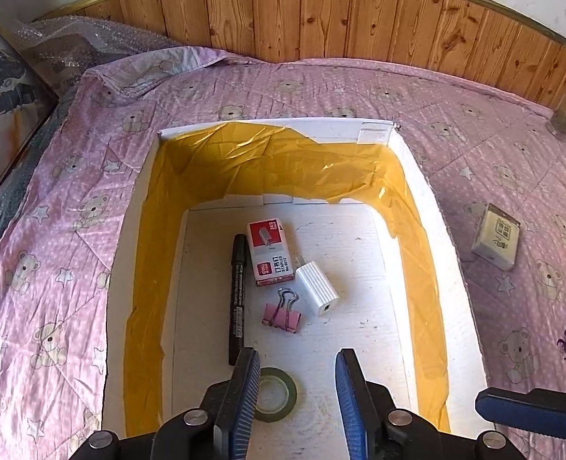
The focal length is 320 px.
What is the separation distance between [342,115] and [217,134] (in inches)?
10.75

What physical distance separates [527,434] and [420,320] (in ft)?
0.630

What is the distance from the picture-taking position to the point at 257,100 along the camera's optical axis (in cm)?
50.9

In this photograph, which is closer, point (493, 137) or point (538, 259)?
point (538, 259)

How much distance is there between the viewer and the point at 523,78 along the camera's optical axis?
0.537 m

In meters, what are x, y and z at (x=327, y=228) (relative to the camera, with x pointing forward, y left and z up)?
(0.354, -0.050, 0.001)

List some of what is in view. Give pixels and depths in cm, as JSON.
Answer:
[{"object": "small cream packet", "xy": [496, 236], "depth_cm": 32.0}, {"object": "green tape roll", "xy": [276, 393], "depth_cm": 25.0}, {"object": "black marker", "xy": [237, 297], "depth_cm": 29.2}, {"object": "white charger", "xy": [318, 288], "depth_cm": 27.9}, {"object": "pink bear-print bedsheet", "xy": [53, 318], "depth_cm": 29.2}, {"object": "pink binder clip", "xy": [282, 314], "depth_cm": 28.4}]

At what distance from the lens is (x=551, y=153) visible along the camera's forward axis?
1.566ft

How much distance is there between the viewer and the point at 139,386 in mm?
196

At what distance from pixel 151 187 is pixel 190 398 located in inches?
7.47

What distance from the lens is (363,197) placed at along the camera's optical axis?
0.359 meters

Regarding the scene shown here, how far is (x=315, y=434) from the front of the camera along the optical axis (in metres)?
0.229

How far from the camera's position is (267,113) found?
1.601 ft

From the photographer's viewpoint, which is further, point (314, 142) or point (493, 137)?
point (493, 137)

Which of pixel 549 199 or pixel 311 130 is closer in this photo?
pixel 311 130

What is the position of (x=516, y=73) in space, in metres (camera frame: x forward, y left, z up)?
(0.533, -0.533, 0.394)

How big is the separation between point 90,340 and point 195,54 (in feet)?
1.828

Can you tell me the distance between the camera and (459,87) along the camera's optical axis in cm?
59.0
